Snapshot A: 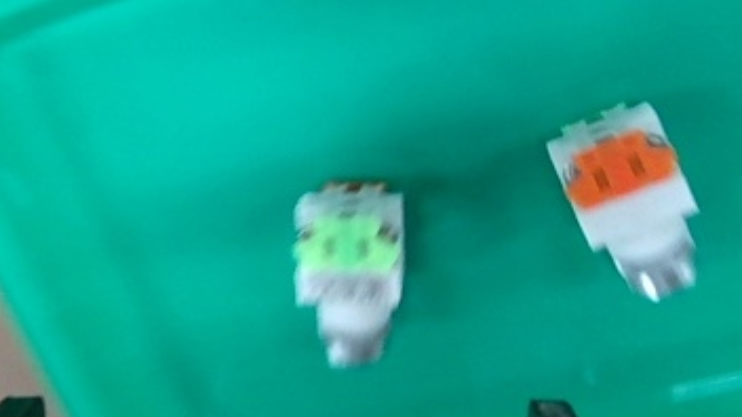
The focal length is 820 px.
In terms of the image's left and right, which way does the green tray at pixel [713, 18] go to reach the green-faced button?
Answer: Left.
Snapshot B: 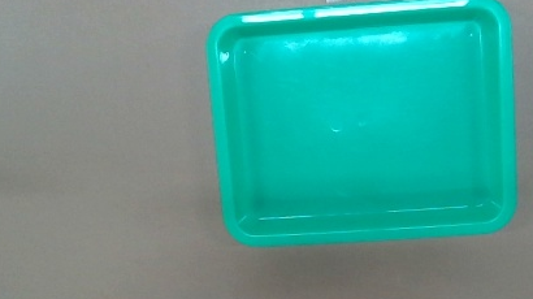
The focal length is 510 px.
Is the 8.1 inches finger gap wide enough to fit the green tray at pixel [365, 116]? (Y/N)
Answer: N.
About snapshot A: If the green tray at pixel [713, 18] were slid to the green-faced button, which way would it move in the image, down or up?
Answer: Down.
